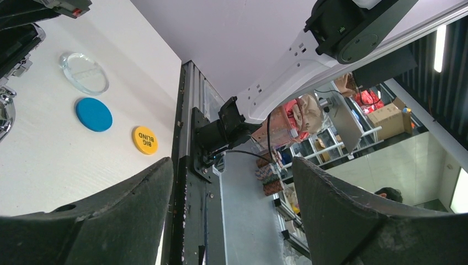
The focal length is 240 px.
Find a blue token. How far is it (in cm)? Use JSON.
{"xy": [93, 112], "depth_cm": 32.2}
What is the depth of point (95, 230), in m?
0.065
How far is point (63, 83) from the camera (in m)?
0.303
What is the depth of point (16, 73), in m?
0.228
